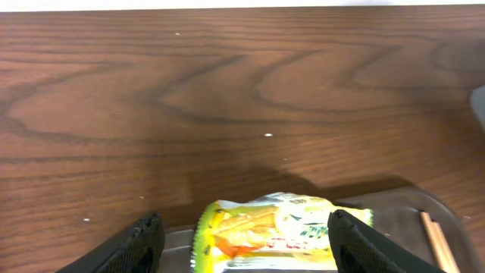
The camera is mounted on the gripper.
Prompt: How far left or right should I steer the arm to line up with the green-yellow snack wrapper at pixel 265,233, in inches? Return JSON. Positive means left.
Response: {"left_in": -0.6}

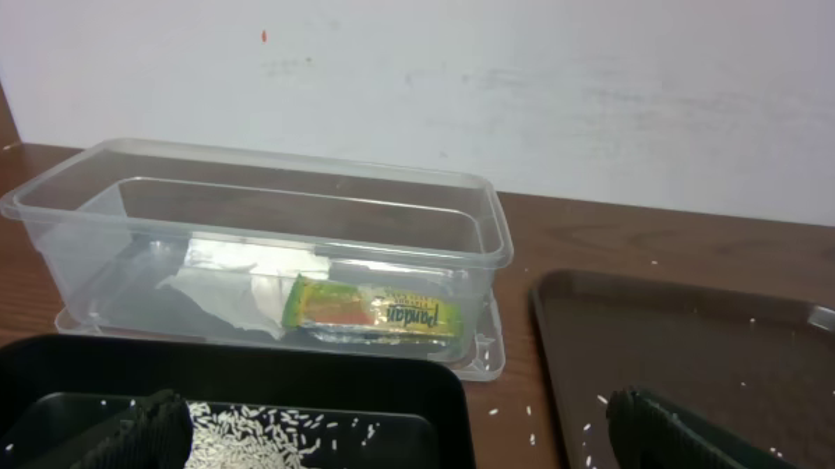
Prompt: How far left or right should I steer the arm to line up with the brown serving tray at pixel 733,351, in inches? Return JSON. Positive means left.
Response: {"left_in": -11.0}

